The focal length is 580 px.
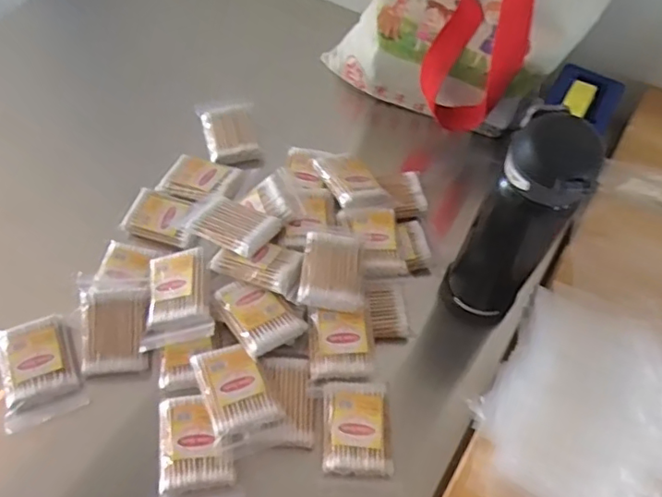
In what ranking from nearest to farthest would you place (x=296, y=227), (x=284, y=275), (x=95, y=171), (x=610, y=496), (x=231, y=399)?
1. (x=610, y=496)
2. (x=231, y=399)
3. (x=284, y=275)
4. (x=296, y=227)
5. (x=95, y=171)

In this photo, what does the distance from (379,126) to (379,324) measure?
31.0 cm

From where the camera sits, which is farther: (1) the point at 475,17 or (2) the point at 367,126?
(2) the point at 367,126

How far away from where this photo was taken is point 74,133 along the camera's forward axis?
3.023ft

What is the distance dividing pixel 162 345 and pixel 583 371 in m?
0.34

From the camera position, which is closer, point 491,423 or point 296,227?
point 491,423

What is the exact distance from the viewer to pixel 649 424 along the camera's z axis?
42.0cm

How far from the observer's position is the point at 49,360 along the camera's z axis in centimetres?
47.7

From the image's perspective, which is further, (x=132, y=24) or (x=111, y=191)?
(x=111, y=191)

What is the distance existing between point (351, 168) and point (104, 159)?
1.909 ft

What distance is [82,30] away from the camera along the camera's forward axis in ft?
2.93

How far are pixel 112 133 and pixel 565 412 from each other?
2.746 ft

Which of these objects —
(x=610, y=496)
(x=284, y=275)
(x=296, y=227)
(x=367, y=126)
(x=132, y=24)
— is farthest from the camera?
(x=132, y=24)

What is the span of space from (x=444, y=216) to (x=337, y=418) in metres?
0.35

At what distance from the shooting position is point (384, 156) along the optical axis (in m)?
0.74

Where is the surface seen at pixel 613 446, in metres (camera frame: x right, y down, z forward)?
(0.198, 0.139, 0.412)

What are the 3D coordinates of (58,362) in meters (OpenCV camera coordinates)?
(-0.232, 0.097, 0.480)

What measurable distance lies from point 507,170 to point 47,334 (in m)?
0.41

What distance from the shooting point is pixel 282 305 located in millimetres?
507

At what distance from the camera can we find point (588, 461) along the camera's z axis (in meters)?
0.41

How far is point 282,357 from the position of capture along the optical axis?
0.50m

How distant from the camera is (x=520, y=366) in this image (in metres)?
0.44

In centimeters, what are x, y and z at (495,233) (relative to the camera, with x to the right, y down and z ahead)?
(13.1, -1.2, 46.7)
